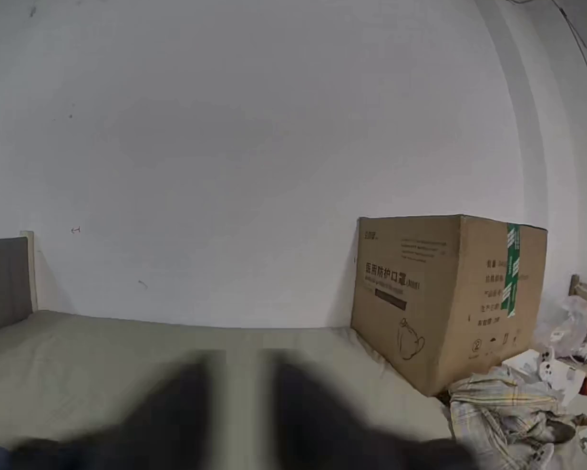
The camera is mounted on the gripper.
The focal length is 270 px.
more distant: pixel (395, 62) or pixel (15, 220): pixel (395, 62)
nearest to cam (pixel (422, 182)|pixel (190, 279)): pixel (190, 279)
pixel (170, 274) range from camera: 1.019m
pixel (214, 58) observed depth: 1.019m
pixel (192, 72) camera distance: 1.001m
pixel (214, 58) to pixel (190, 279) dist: 0.988m
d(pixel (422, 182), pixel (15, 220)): 2.005m
